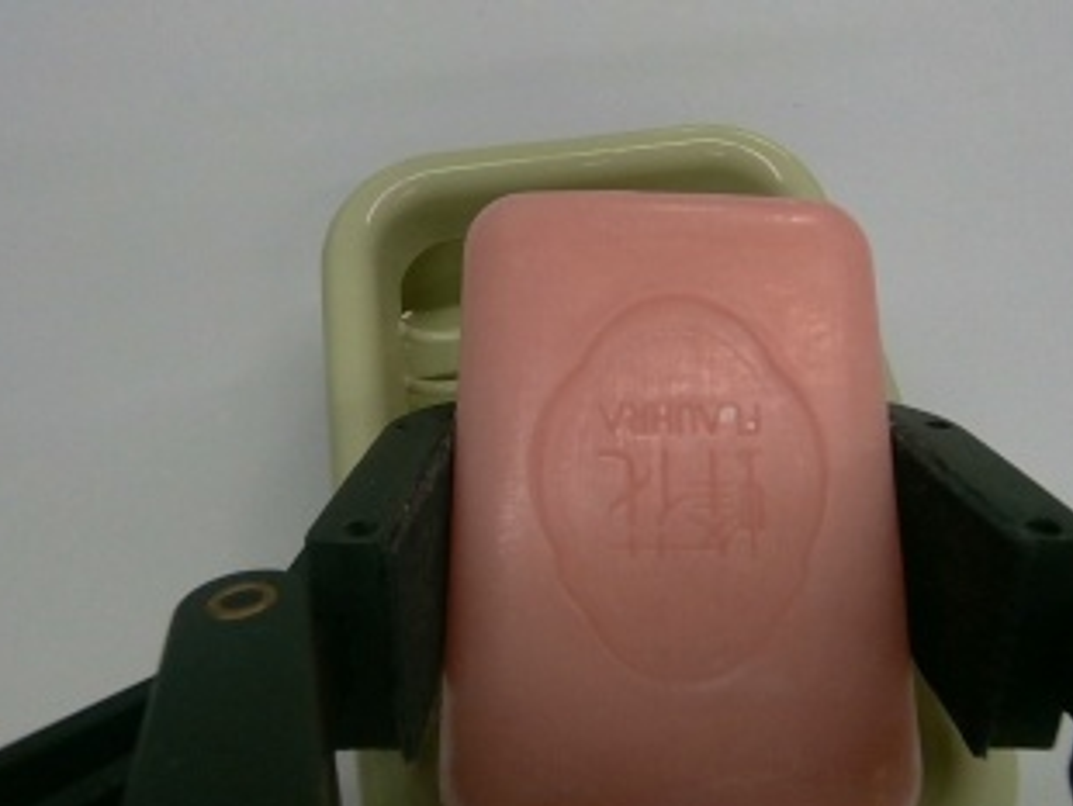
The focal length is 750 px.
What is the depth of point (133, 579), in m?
0.128
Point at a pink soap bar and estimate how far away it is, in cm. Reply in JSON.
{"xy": [680, 676], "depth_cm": 7.6}
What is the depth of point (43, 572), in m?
0.128
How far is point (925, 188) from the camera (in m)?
0.167
